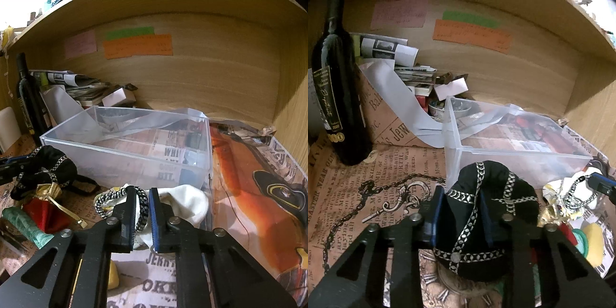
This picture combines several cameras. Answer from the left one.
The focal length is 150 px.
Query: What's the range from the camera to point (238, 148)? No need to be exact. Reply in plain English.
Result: I'd say 31 cm.
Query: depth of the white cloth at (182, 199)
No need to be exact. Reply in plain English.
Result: I'd estimate 13 cm.
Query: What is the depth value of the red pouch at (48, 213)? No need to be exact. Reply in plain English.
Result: About 11 cm.
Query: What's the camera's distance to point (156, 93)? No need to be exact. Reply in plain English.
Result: Estimated at 40 cm.
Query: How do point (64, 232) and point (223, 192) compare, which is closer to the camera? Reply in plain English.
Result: Point (64, 232).
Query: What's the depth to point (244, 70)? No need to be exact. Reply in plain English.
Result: It's 29 cm away.
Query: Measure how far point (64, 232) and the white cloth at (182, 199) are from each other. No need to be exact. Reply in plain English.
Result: Close to 10 cm.
